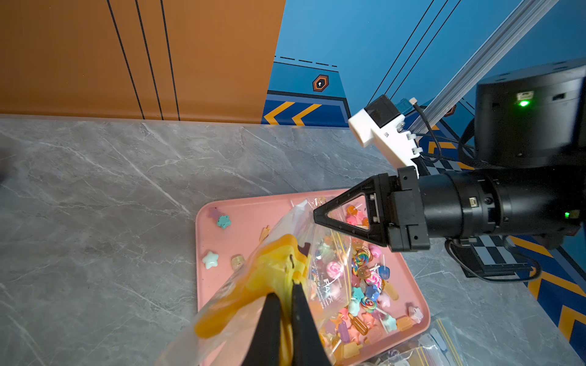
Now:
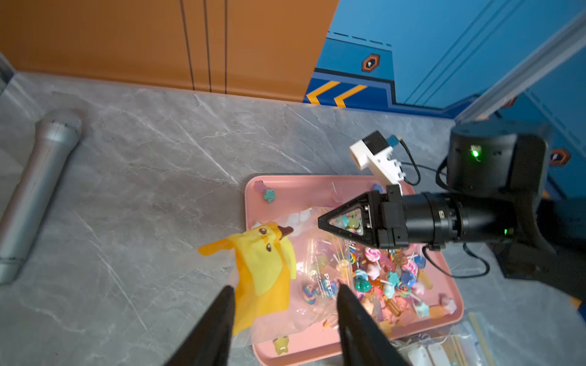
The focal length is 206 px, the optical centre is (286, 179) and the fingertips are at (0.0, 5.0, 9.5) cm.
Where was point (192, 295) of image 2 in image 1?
[130, 348]
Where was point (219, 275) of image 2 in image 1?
[165, 319]
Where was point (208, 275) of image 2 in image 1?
[152, 321]
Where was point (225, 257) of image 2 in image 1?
[171, 296]
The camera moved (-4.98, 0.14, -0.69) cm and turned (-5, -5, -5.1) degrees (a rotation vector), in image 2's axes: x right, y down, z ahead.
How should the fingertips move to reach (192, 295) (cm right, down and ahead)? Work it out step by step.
Same point in image 1: (130, 348)
Lens distortion: small
With the camera's turn undone = (130, 348) rotated by (5, 5, 5.1) degrees = (153, 300)
Parallax in x = 153 - 192 = -39 px
Pixels from centre = 153 - 286 = -133 px
Depth = (focal length * move right - pixels from centre * move ahead) / parallax = (206 * (-4.98) - (-133) * (-0.69)) / (-39) = (-1025.88 - 91.77) / (-39) = -1117.65 / (-39) = 28.7 cm
Right of the camera ~ -13.2 cm
Down from the camera ~ 15.1 cm
Offset = (right, down, depth) - fingertips = (-13.2, 15.1, 28.7) - (0.0, 5.0, 9.5) = (-13.2, 10.1, 19.2) cm
Between the fingers? no
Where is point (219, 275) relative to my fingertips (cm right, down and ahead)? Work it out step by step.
Same point in image 1: (165, 319)
Lens distortion: small
With the camera's turn undone = (165, 319) rotated by (5, 5, 5.1) degrees = (183, 279)
Parallax in x = 183 - 219 = -36 px
Pixels from centre = 183 - 286 = -103 px
Depth = (focal length * move right - pixels from centre * move ahead) / parallax = (206 * (-4.98) - (-103) * (-0.69)) / (-36) = (-1025.88 - 71.07) / (-36) = -1096.95 / (-36) = 30.5 cm
Right of the camera ~ -10.0 cm
Down from the camera ~ 13.3 cm
Offset = (right, down, depth) - fingertips = (-10.0, 13.3, 30.5) - (0.0, 5.0, 9.5) = (-10.0, 8.3, 21.0) cm
Between the fingers? no
